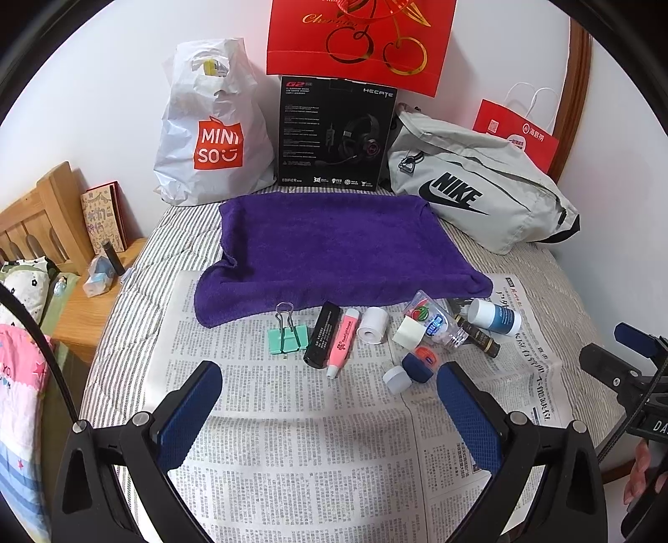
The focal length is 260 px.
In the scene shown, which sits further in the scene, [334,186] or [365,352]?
[334,186]

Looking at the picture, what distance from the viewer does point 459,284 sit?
0.32 m

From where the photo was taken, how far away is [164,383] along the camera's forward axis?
21.5 centimetres

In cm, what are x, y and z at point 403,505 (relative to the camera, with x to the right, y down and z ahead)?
(6.4, 19.0, 16.0)

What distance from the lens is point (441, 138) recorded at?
391mm

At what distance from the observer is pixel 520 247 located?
0.47 metres

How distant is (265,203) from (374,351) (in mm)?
293

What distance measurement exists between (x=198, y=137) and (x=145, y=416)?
0.44 metres

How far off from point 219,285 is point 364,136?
0.38 metres

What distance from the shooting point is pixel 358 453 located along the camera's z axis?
19.2 cm

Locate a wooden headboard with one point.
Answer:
[38, 217]

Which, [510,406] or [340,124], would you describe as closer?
[510,406]

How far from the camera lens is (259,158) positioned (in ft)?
1.36

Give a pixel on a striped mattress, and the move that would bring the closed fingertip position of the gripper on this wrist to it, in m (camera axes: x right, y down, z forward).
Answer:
(125,301), offset (-0.290, -0.019, 0.148)

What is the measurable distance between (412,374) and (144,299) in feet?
1.16

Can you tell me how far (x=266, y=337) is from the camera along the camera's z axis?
0.901ft

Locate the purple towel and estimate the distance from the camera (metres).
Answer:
(338, 251), 0.372 metres

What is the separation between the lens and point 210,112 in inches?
11.32

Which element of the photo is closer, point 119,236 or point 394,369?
point 394,369

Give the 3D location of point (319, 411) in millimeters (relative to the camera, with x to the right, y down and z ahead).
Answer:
(-10, 113, 221)
